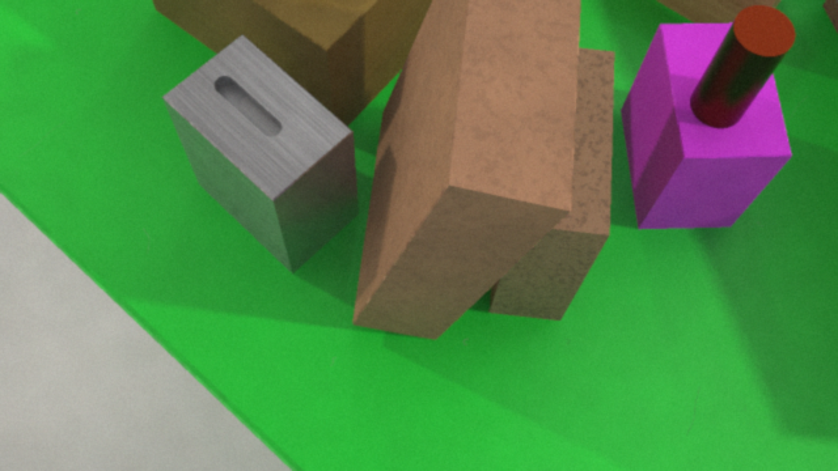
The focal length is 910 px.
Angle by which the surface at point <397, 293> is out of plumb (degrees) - 0 deg
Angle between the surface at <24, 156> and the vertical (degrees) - 90 deg
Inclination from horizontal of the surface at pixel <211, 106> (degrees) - 0 deg
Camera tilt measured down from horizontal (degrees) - 67 deg
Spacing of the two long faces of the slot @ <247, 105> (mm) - 8 mm
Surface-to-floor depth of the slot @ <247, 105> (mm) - 6 mm
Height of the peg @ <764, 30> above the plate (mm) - 48 mm
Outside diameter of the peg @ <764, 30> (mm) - 21 mm
